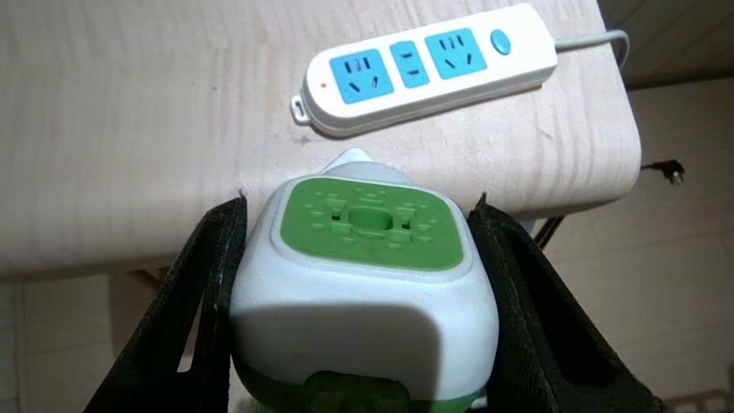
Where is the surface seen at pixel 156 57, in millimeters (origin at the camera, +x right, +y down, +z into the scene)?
(-146, -103, 351)

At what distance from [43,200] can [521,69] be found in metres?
0.321

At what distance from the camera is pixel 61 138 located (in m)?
0.324

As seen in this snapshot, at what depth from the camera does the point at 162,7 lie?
0.362m

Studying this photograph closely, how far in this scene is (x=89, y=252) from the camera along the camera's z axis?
0.323 metres

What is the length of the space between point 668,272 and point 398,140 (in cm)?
109.1

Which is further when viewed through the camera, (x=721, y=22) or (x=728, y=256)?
(x=728, y=256)

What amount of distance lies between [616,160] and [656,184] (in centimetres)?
98.8

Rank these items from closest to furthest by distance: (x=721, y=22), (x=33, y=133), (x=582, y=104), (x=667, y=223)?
(x=33, y=133), (x=582, y=104), (x=721, y=22), (x=667, y=223)

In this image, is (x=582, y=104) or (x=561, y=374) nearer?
(x=561, y=374)

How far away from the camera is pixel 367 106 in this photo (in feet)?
1.088

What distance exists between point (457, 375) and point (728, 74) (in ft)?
5.015

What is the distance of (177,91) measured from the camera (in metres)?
0.347

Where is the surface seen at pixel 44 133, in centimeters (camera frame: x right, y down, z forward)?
(-21.2, -4.9, 32.3)

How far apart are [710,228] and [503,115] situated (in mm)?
1114

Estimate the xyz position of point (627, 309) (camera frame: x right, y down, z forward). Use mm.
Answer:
(564, 227, 1187)

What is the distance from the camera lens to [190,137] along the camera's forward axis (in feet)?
1.110

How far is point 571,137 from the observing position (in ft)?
1.257

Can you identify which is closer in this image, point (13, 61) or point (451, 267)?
point (451, 267)

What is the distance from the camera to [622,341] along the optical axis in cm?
117.0

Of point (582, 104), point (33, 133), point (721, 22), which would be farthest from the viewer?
point (721, 22)

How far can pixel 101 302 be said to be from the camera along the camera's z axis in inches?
40.32

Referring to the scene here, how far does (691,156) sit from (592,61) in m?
1.043
